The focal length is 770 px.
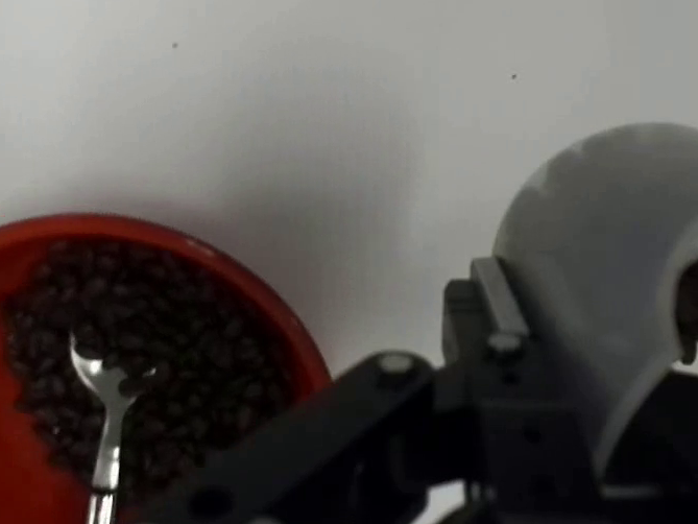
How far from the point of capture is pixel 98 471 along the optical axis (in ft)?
1.026

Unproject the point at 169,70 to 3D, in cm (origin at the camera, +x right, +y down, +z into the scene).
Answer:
(-6.7, -7.1, 28.5)

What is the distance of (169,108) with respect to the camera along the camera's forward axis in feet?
0.951

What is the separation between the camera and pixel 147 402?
0.309 meters

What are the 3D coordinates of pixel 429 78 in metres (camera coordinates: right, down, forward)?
(0.030, -0.068, 0.281)

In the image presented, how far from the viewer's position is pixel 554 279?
14.7 centimetres

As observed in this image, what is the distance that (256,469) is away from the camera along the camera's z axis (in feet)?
0.322

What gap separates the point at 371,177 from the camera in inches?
11.64

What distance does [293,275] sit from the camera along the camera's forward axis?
1.026ft

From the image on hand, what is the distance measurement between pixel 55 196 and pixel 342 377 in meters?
0.223

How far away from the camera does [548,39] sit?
273mm

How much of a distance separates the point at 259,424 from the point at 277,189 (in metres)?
0.095

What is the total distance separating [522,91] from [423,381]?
189 mm

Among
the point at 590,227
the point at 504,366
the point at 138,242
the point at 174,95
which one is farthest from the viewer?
the point at 174,95

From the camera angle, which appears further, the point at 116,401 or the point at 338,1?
the point at 116,401

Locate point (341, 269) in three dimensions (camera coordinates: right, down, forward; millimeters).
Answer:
(-3, 3, 311)

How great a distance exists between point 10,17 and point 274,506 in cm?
25.0

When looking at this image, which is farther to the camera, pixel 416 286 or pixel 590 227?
pixel 416 286

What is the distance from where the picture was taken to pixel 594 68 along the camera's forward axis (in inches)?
10.86

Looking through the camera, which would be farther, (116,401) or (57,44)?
(116,401)

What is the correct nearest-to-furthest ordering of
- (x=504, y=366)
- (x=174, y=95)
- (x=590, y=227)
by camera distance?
1. (x=504, y=366)
2. (x=590, y=227)
3. (x=174, y=95)

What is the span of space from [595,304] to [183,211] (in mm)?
205

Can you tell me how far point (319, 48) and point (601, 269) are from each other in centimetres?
17.1
